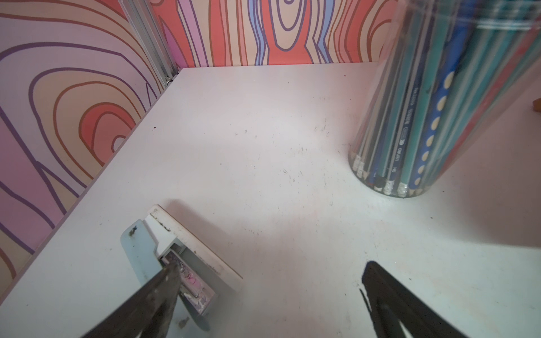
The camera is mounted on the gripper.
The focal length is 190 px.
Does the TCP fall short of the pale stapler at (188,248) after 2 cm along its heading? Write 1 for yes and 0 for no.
1
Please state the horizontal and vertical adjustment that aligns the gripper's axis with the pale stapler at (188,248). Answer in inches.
2.5 in to the left; 1.3 in down
